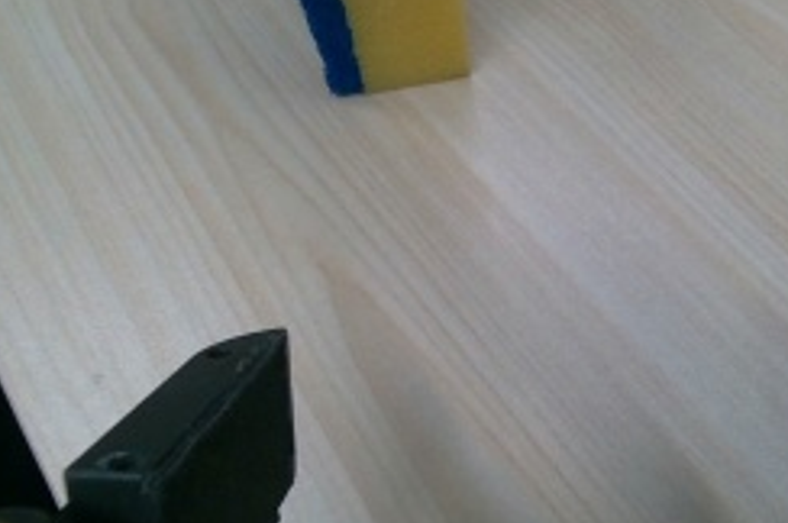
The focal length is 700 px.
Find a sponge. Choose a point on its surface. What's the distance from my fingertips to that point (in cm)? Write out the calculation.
Where the fingertips would meet: at (542, 356), depth: about 11.2 cm
Sponge: at (398, 4), depth: about 14.7 cm
Forward = object depth - fingertip depth = 14.7 - 11.2 = 3.5 cm
Right of the fingertips: about -2.7 cm
Down from the fingertips: about -7.2 cm
Total distance = sqrt(forward^2 + right^2 + down^2) = sqrt(3.5^2 + (-2.7)^2 + (-7.2)^2) = 8.4 cm
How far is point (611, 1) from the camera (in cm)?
17.7
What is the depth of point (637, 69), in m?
0.17
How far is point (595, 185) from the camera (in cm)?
15.6
